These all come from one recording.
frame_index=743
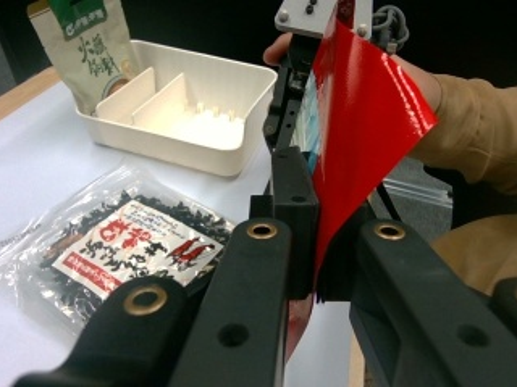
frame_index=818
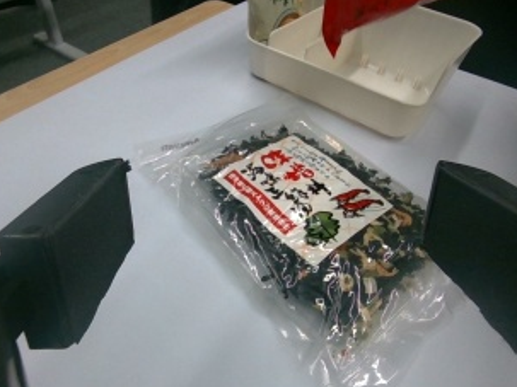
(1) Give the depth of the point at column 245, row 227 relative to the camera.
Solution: ~0.287 m.
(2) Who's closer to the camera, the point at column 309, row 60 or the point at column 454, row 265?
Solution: The point at column 454, row 265.
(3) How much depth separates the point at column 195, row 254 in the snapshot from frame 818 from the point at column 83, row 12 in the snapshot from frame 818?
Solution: ~1.746 m.
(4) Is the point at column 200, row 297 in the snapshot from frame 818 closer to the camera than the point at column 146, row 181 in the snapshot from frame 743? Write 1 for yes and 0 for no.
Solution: 1
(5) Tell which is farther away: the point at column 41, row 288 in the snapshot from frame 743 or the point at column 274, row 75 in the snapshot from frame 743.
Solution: The point at column 274, row 75 in the snapshot from frame 743.
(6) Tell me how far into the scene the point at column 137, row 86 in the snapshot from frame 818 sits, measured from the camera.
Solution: ~0.437 m.
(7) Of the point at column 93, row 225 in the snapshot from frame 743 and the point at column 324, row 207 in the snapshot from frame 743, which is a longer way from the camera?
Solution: The point at column 93, row 225 in the snapshot from frame 743.
